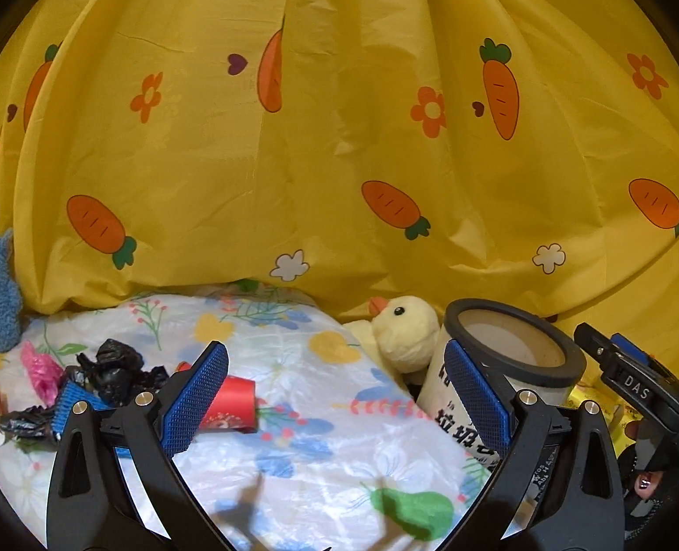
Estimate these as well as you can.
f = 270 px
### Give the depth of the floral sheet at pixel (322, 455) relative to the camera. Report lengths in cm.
22.4 centimetres

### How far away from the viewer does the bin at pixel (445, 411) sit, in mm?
265 millimetres

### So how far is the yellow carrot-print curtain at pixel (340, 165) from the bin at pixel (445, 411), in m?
0.440 metres

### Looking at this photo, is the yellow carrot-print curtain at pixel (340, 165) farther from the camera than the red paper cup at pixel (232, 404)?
Yes

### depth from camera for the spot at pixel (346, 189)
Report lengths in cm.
49.7 centimetres

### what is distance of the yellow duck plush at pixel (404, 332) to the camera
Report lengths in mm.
422 millimetres

